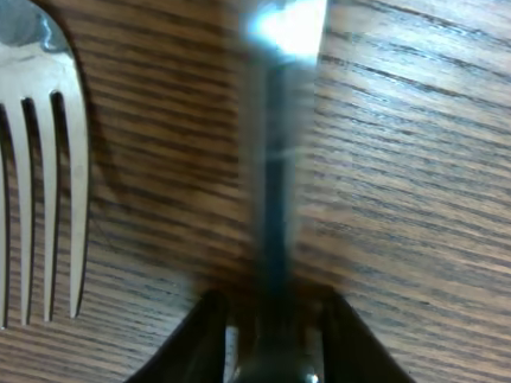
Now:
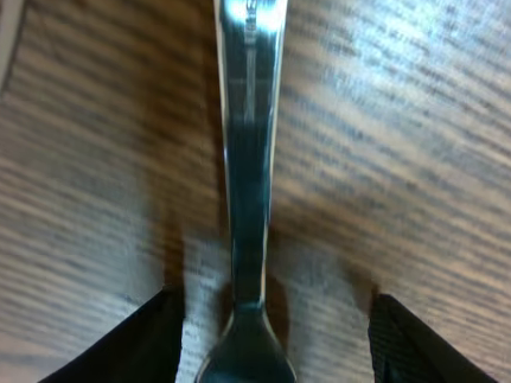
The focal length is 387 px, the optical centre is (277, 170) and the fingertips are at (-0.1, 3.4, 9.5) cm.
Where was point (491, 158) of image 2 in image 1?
[493, 270]
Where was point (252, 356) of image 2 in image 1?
out of view
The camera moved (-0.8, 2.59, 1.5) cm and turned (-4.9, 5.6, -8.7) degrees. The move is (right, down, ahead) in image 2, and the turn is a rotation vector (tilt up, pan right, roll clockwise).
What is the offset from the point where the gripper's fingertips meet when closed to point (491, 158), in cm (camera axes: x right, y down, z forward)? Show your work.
Match in image 1: (493, 270)
Lens distortion: small
Without the rotation = (493, 270) rotated by (4.9, -5.6, 8.7) degrees = (428, 258)
Shift in y = 258 - 158 = 100 px
Pixels from centre = 258 - 170 = 88 px
Depth = (focal length * move down - pixels from centre * move ahead) / shift = (387 * 2.59 - 88 * 1.5) / 100 = (1002.33 - 132) / 100 = 870.33 / 100 = 8.7 cm
Right of the camera = (x - centre x) * depth / focal length = (491 - 277) * 8.7 / 387 = 4.8 cm
Down from the camera = (y - centre y) * depth / focal length = (158 - 170) * 8.7 / 387 = -0.3 cm
Offset = (right, down, depth) - fingertips = (4.8, -0.3, 8.7) - (-0.1, 3.4, 9.5) = (4.9, -3.7, -0.8) cm
Would the fingertips close on that exact spot? no
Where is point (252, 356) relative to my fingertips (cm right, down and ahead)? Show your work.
Match in image 1: out of view, so can't triangulate
Depth: about 8.7 cm
Right of the camera = (x - centre x) * depth / focal length = (252 - 277) * 8.7 / 387 = -0.6 cm
Down from the camera = (y - centre y) * depth / focal length = (356 - 170) * 8.7 / 387 = 4.2 cm
Offset = (right, down, depth) - fingertips = (-0.6, 4.2, 8.7) - (-0.1, 3.4, 9.5) = (-0.5, 0.8, -0.8) cm
Would the fingertips close on that exact spot? yes
